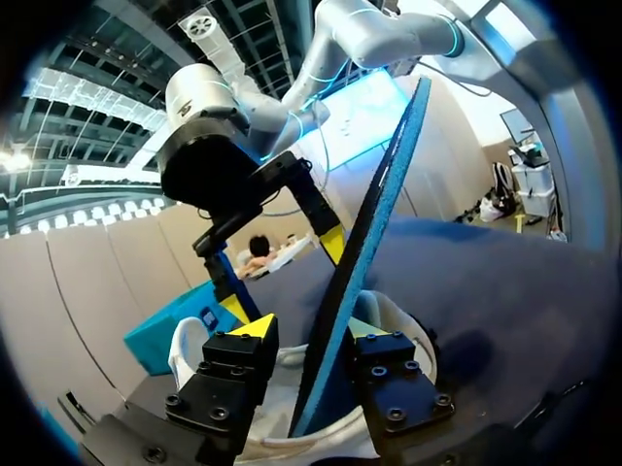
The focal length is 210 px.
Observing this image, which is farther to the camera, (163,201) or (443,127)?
(163,201)

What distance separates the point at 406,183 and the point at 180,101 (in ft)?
7.09

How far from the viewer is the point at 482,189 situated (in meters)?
1.91

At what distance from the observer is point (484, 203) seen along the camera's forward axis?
165.9 centimetres

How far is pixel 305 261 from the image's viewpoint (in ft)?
2.81

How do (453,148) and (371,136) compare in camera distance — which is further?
(453,148)

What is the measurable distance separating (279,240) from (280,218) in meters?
0.27

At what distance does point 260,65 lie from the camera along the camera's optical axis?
3.56m

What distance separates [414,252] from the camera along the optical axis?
39.8 centimetres

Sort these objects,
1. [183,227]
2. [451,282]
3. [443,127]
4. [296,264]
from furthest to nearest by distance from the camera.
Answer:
1. [183,227]
2. [443,127]
3. [296,264]
4. [451,282]

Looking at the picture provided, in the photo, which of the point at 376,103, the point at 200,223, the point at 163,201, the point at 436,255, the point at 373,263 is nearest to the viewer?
the point at 436,255

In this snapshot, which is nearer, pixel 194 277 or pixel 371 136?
pixel 371 136

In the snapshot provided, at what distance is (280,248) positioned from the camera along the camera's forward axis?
241.4 centimetres

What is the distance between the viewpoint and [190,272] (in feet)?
7.26

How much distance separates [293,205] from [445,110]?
90.11 inches

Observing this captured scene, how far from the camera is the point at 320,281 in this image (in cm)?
54.7

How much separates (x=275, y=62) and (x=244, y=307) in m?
5.67

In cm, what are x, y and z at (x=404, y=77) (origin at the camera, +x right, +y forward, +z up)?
(113.5, 168.5, 191.7)

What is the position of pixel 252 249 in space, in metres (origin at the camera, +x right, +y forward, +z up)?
(-0.529, 1.850, -0.111)

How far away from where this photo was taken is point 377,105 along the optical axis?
1.48m

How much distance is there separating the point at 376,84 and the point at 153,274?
9.637ft

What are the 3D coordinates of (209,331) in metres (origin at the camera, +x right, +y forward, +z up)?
(-0.241, 0.417, -0.226)

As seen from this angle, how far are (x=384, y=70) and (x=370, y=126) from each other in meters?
0.62
